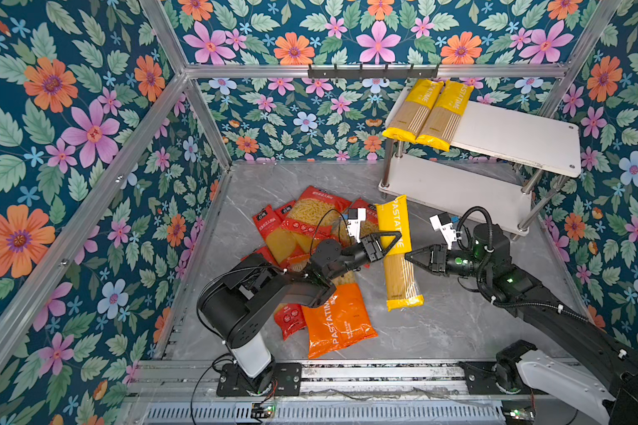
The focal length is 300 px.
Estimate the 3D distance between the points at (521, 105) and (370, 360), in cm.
95.8
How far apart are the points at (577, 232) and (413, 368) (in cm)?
65.9
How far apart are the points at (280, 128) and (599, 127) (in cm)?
100.9
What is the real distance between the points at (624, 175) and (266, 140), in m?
1.12
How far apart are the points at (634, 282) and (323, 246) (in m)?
0.78
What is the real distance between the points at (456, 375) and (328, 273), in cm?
42.7
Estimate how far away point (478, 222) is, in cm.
99.0
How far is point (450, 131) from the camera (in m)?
0.79
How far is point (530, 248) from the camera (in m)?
0.99
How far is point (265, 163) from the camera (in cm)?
125.8
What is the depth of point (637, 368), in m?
0.42
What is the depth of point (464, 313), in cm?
86.3
